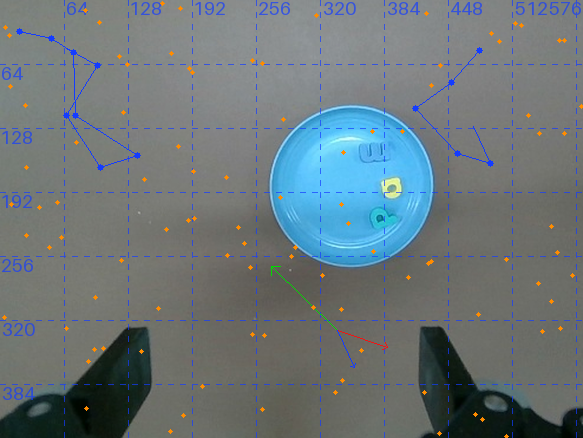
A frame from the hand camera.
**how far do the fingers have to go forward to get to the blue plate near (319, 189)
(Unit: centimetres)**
40.6

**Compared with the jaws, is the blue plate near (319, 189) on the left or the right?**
right

